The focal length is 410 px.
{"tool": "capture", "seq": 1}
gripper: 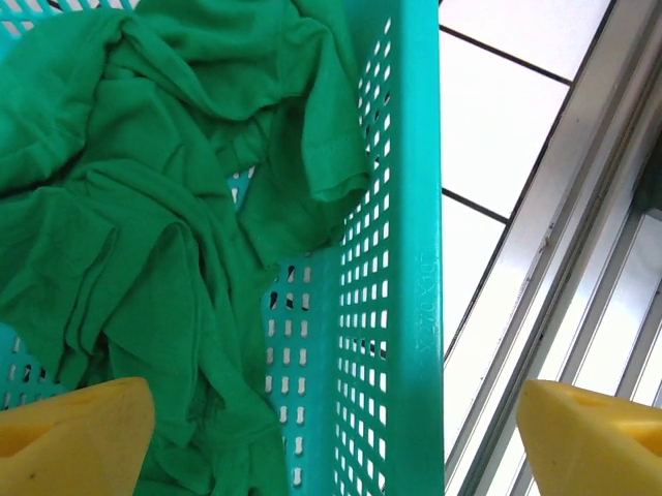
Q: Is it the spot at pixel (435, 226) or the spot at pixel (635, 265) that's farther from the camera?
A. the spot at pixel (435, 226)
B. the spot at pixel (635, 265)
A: B. the spot at pixel (635, 265)
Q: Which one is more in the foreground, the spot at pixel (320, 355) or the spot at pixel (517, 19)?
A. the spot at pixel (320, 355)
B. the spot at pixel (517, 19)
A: A. the spot at pixel (320, 355)
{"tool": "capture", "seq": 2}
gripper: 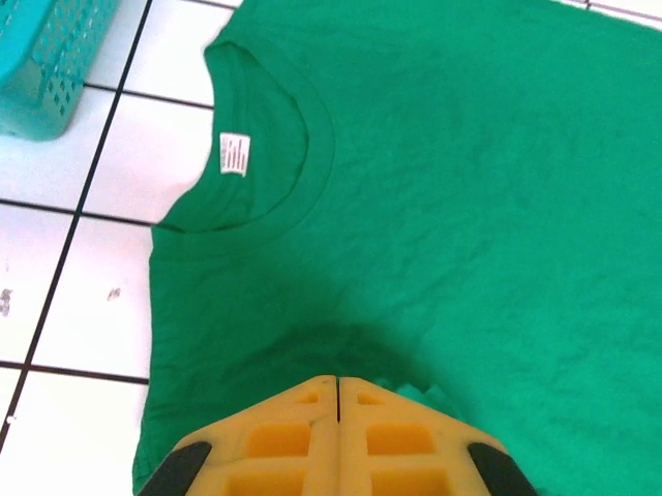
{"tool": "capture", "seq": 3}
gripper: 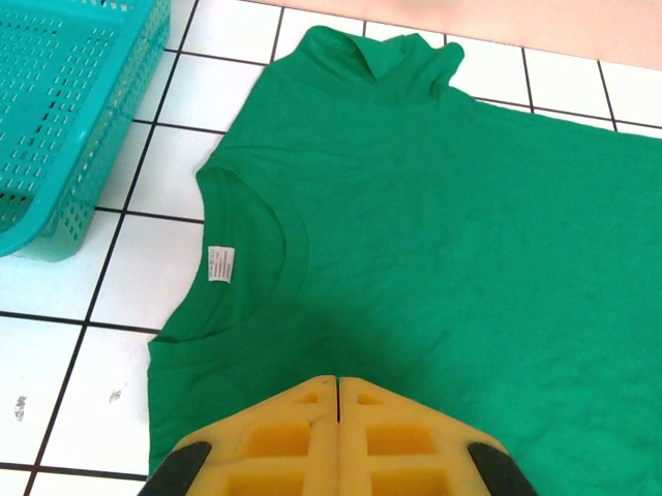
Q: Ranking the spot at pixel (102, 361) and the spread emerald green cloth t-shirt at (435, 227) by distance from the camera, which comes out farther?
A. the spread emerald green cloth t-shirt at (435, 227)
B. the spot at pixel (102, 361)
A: A. the spread emerald green cloth t-shirt at (435, 227)
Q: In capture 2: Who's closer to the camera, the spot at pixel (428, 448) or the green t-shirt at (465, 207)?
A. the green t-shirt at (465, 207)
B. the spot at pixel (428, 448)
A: B. the spot at pixel (428, 448)
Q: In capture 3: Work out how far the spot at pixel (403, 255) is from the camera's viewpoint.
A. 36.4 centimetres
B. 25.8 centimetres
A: A. 36.4 centimetres
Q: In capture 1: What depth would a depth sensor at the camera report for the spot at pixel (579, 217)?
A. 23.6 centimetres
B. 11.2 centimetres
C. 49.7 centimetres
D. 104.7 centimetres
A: A. 23.6 centimetres
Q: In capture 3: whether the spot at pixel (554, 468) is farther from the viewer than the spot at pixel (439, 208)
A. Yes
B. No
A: B. No
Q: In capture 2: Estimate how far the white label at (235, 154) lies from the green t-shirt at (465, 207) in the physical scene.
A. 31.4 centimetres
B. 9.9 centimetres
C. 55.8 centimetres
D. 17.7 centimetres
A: D. 17.7 centimetres
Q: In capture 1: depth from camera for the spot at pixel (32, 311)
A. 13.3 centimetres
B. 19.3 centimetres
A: B. 19.3 centimetres
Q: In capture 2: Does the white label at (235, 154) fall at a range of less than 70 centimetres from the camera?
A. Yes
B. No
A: A. Yes
